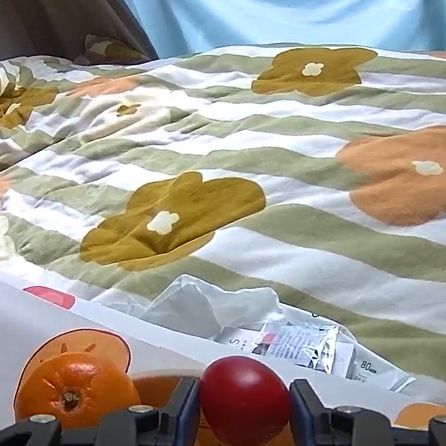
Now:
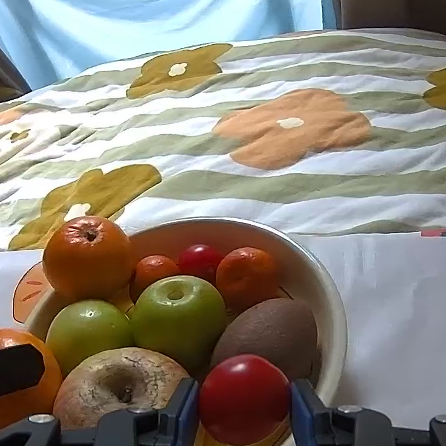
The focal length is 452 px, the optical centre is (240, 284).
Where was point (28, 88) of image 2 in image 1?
[155, 55]
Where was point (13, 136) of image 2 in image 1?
[121, 109]
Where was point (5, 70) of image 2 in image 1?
[132, 32]
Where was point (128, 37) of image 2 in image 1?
[268, 21]
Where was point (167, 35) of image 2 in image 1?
[308, 26]
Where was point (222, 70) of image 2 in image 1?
[361, 81]
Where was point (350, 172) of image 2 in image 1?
out of view
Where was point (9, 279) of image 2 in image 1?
[25, 343]
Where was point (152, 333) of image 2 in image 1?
out of view
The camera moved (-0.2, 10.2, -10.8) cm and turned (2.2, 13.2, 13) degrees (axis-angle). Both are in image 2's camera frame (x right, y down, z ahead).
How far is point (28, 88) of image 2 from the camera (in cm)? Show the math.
Match in image 1: (155, 55)
Lens distortion: too large to triangulate
Depth ≈ 157.7 cm
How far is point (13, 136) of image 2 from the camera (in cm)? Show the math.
Match in image 1: (121, 109)
Lens distortion: too large to triangulate
Depth ≈ 104.4 cm
